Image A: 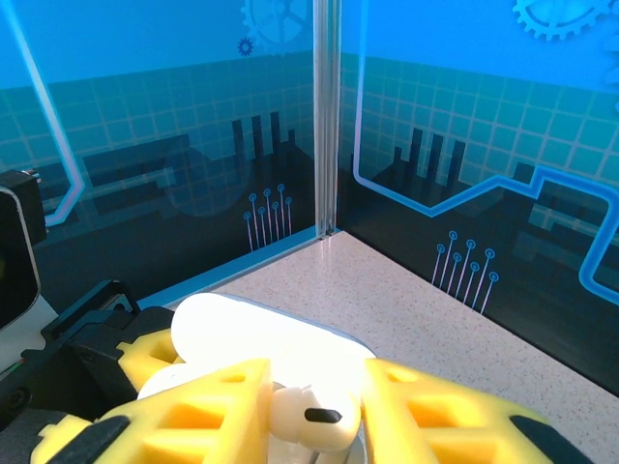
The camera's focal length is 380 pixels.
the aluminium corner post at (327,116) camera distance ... 82.6 cm
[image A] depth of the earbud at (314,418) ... 8.5 cm
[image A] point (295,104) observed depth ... 79.0 cm
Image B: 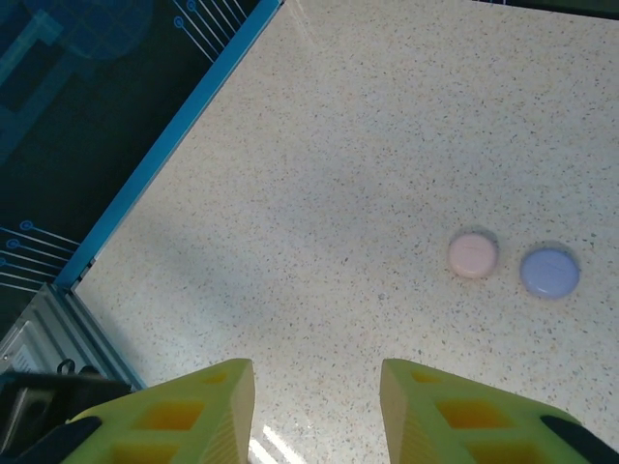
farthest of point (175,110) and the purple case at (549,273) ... point (175,110)
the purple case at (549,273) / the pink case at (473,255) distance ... 7.0 cm
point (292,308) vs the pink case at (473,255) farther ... point (292,308)
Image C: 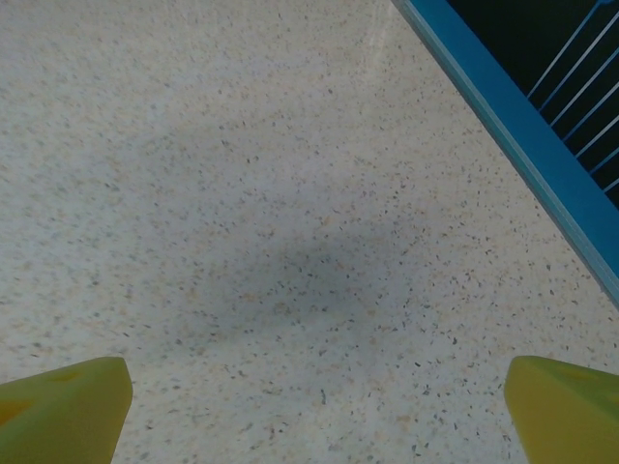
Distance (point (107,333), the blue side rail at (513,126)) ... 34.9 cm
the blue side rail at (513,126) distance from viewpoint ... 32.9 cm
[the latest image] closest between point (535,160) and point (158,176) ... point (158,176)
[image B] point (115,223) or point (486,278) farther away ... point (115,223)
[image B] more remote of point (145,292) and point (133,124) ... point (133,124)
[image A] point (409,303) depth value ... 72.7 cm
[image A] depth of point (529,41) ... 49.6 cm
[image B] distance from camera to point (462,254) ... 39.5 cm
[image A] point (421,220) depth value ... 74.7 cm
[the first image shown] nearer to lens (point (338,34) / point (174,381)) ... point (174,381)
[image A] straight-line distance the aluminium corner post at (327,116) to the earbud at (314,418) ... 80.1 cm
